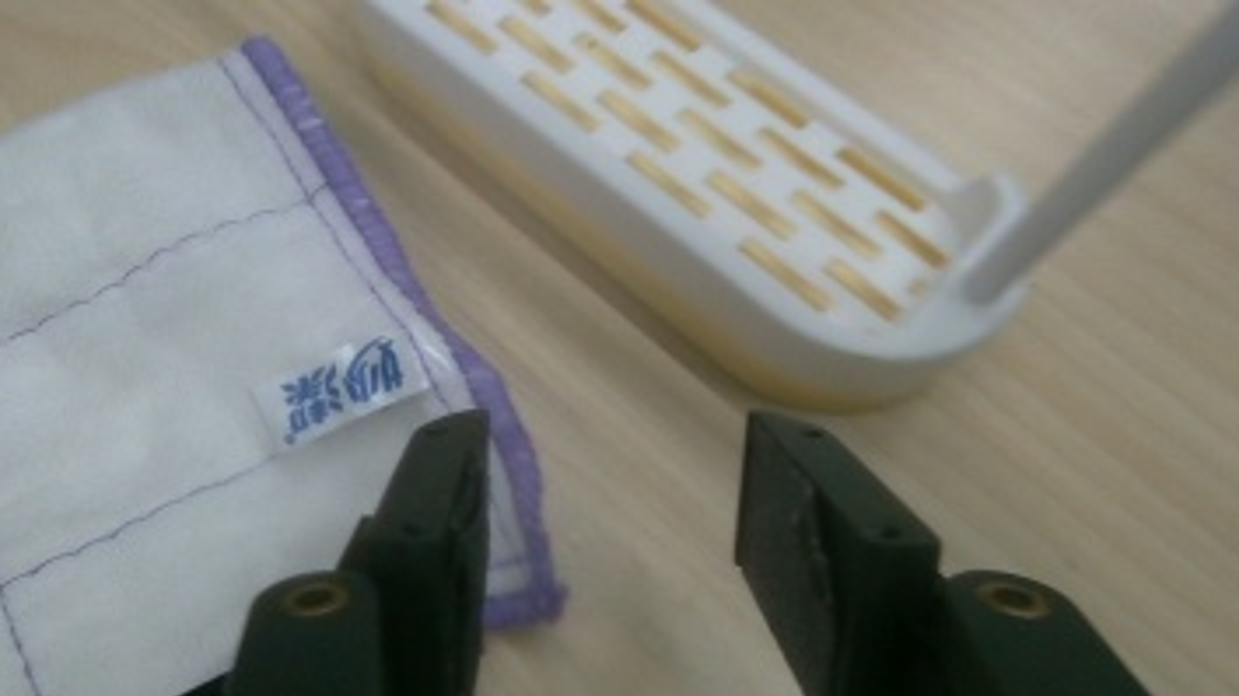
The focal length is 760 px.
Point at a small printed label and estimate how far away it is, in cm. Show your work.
Pixel: (369, 375)
Edge pixels: (268, 419), (415, 353)
Span in pixels = √((415 - 268)² + (419 - 353)²) = 161 px
Real span ≈ 2.8 cm
Depth = focal length · real span / span in pixels = 760 · 2.8 / 161 = 13.2 cm
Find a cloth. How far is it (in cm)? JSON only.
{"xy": [141, 264], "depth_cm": 14.4}
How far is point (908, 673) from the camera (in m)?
0.072
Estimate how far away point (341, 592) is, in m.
0.067
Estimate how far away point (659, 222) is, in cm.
14.3
